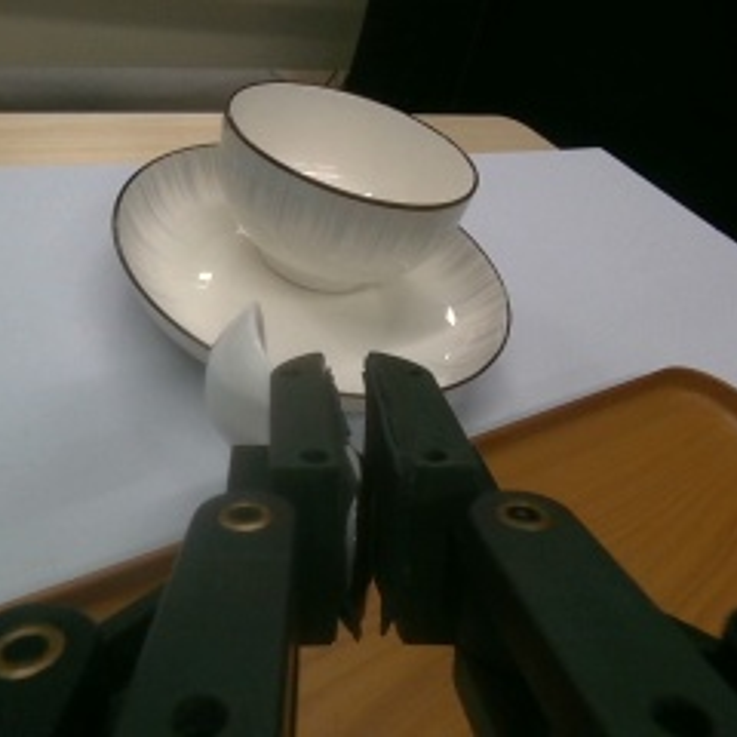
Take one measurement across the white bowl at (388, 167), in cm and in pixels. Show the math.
Physical size ≈ 9.6 cm
Opposite edges: (222, 154), (452, 231)
Size in the image = √((452 − 222)² + (231 − 154)²) = 243 px
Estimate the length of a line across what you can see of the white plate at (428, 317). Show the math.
Physical size ≈ 16.8 cm
Opposite edges: (113, 220), (500, 352)
Size in the image = √((500 − 113)² + (352 − 220)²) = 409 px
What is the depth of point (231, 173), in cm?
26.6
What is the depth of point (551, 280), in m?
0.39
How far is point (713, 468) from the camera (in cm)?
30.0
